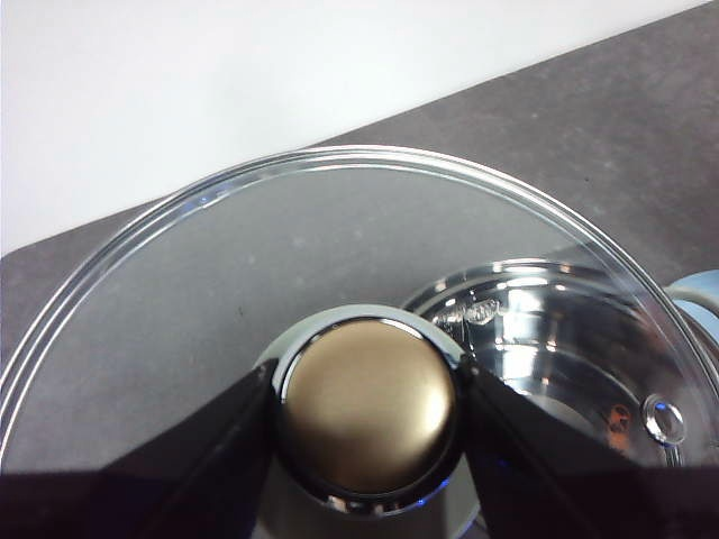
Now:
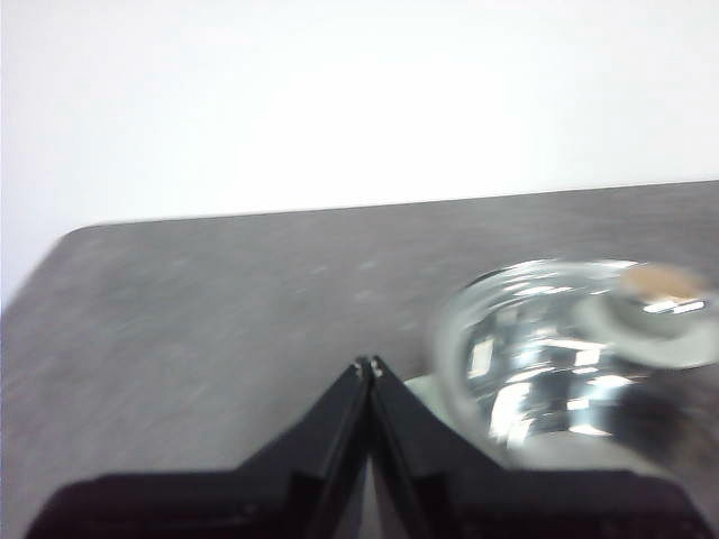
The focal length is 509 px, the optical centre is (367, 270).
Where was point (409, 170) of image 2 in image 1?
[318, 110]
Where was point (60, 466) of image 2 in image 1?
out of view
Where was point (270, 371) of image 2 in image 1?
hidden
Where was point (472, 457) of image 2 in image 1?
on the gripper
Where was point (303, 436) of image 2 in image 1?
on the gripper
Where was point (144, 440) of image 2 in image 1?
hidden
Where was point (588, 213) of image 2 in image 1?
[506, 120]
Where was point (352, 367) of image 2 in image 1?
on the gripper
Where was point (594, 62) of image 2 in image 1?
out of view
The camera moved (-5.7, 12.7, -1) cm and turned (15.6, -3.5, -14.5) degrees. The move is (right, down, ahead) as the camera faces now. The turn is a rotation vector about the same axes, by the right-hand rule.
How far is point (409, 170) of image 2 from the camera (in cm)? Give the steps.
In image 1: (318, 110)
Lens distortion: small
Without the rotation = (318, 110) rotated by (-15.6, 3.5, 14.5) degrees = (373, 249)
Disparity in y = 249 - 170 = 79 px
Pixels from centre = 249 - 270 = -21 px
Depth = (focal length * move down - pixels from centre * move ahead) / disparity = (509 * 12.7 - (-21) * (-1)) / 79 = (6464.3 - 21) / 79 = 6443.3 / 79 = 81.6 cm
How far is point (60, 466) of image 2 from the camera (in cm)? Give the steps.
In image 1: out of view, so can't triangulate
Estimated depth: about 40.6 cm
